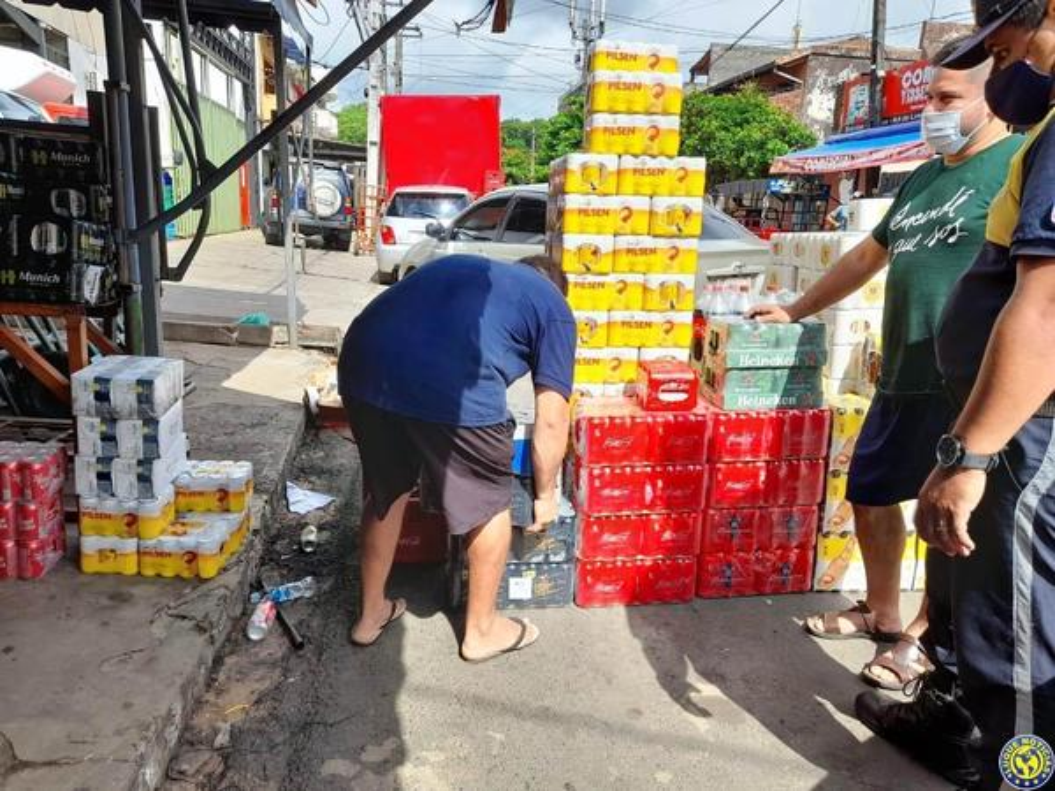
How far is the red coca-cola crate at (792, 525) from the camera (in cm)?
352.5
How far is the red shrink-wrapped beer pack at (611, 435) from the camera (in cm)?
329.9
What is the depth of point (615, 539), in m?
3.389
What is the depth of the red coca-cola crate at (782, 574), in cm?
357.8
